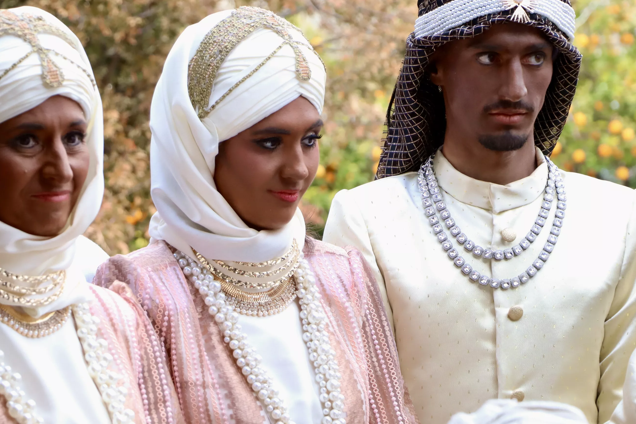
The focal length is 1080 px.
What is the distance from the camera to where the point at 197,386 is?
2590mm

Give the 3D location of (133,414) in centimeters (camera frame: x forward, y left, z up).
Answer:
(234, 40, -44)

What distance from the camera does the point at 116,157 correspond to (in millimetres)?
5614

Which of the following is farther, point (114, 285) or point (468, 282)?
point (468, 282)

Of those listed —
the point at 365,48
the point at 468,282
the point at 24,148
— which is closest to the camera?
the point at 24,148

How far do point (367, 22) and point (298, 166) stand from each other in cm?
383

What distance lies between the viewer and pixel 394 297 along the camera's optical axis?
3128 millimetres

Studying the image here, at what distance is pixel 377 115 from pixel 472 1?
11.8 feet

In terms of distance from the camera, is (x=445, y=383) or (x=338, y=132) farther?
(x=338, y=132)

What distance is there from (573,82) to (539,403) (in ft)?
5.87

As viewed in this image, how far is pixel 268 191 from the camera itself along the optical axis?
8.89 feet

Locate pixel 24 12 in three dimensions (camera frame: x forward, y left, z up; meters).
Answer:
(2.28, 0.63, 0.43)

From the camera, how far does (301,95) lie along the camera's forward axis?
2724 mm

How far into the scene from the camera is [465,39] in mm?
3141

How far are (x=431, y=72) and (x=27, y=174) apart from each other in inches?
60.1

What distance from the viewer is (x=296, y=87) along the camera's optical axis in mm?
2698

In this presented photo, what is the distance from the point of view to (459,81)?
319 cm

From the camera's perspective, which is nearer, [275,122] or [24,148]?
[24,148]

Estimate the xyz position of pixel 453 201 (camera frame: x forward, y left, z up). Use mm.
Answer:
(3298, -411, 32)

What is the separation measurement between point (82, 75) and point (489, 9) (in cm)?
129

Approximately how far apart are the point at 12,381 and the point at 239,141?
0.85m

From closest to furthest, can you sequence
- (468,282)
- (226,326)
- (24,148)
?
(24,148), (226,326), (468,282)

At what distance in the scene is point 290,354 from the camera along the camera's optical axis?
272cm
